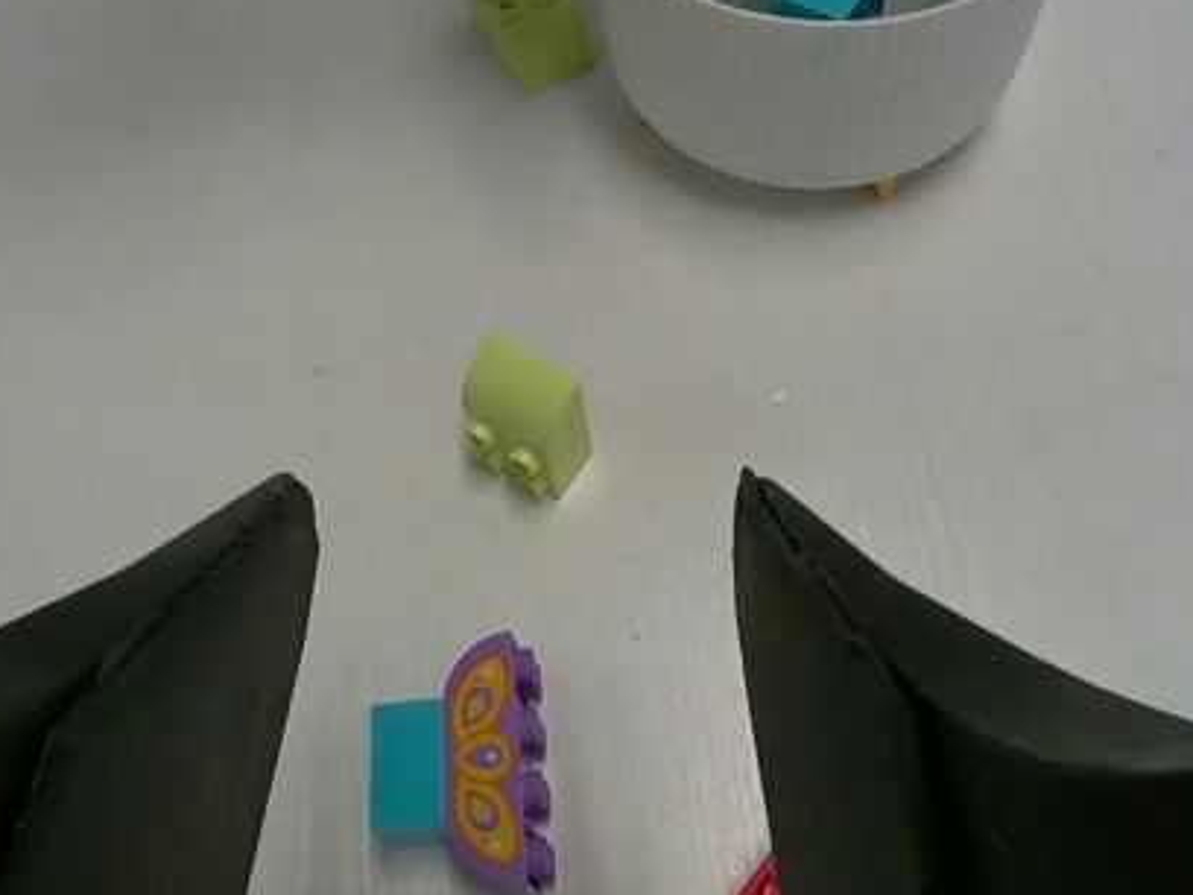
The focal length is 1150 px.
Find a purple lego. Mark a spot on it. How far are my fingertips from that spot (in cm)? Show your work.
Where the fingertips would meet: at (522, 504), depth ≈ 14.9 cm
Purple lego: at (495, 688), depth ≈ 29.6 cm
Forward = object depth − fingertip depth = 29.6 − 14.9 = 14.7 cm
Right of the fingertips ≈ -1.3 cm
Down from the fingertips ≈ 6.4 cm
Straight-line distance = √(forward² + right² + down²) = √(14.7² + (-1.3)² + 6.4²) = 16.1 cm
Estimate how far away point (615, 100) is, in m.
0.432
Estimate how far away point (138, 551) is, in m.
0.359
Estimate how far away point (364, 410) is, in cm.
37.6
